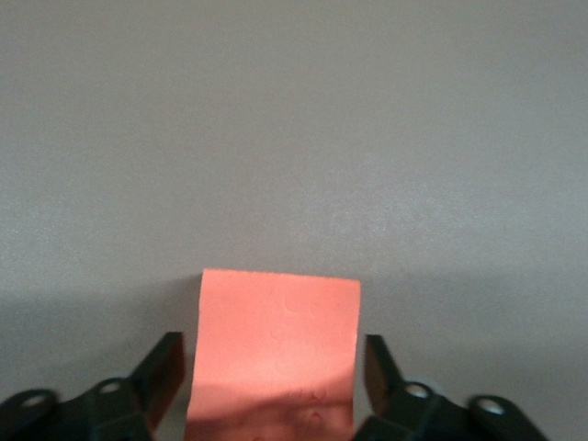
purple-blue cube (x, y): not in frame
point (89, 272) z distance from camera: 16.9 cm
pixel of the orange block: (277, 349)
